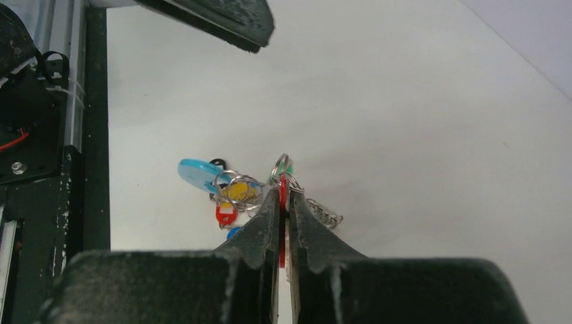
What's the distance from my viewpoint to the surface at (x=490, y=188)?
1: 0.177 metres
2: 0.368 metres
2
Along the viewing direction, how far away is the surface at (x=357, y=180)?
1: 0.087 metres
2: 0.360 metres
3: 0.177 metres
2
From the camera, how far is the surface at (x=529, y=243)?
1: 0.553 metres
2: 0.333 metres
2
